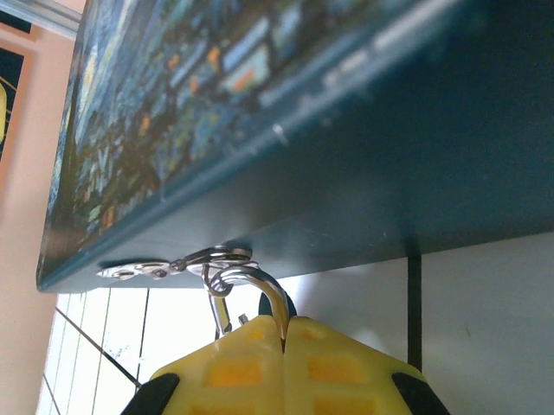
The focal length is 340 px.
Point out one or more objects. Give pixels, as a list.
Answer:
- blue painted tin box (286, 173)
- key (138, 271)

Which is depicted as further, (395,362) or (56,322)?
(56,322)

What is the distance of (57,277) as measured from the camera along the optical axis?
10.1 centimetres

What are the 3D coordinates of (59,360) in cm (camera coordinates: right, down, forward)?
(-28.8, 19.8, 44.9)

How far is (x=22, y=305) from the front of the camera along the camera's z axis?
1.843ft

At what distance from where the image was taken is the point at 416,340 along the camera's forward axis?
0.09 meters

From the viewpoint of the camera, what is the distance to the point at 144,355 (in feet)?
0.74

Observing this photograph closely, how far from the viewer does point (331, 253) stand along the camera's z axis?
92 millimetres

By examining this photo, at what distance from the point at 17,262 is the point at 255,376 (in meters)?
0.66

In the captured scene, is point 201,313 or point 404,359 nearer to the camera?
point 404,359

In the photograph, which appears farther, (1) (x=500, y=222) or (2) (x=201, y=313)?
(2) (x=201, y=313)

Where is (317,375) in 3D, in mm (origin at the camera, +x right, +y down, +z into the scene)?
(8, 34, 70)

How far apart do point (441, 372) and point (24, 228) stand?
0.68 m

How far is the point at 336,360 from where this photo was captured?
7.0 centimetres

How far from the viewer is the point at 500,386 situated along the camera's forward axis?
73 mm

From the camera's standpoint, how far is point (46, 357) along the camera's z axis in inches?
22.31

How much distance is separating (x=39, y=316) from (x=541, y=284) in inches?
27.31

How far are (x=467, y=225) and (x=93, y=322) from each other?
371 mm
